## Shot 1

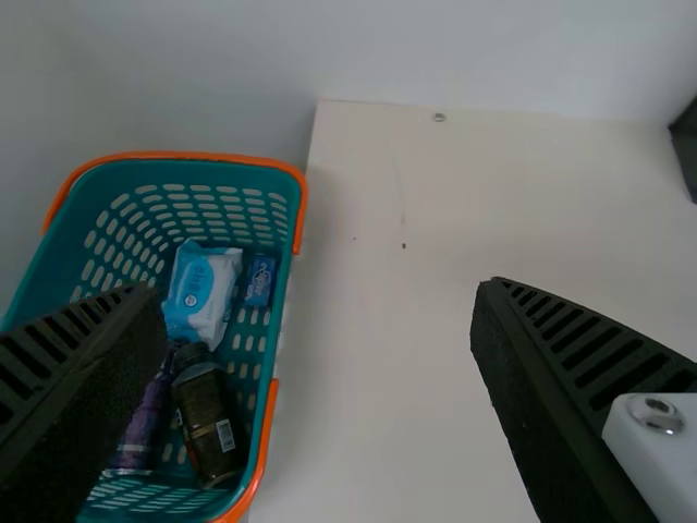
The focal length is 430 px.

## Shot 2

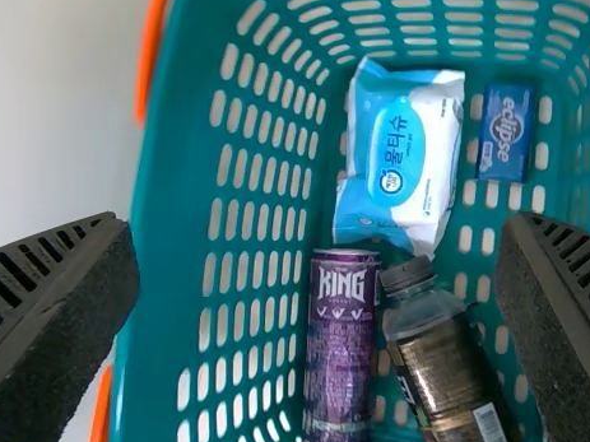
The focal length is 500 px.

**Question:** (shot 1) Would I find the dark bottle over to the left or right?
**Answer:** left

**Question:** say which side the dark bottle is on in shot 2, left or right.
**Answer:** right

